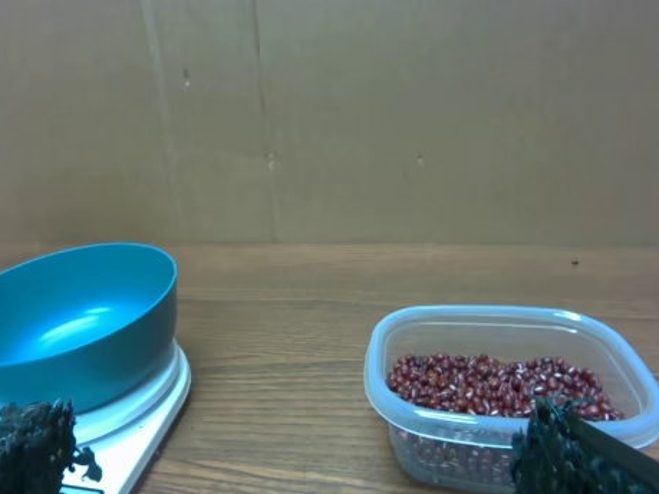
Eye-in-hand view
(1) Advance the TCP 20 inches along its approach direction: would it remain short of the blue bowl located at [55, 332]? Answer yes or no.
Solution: No
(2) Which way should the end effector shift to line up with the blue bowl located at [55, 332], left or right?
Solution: left
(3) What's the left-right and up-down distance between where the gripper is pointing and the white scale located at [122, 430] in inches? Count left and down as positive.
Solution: [4.9, 6.6]
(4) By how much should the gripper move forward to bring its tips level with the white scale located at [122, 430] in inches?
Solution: 6.5
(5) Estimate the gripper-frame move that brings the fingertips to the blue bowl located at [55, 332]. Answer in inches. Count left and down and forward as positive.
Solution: [8.4, 6.0, 10.3]
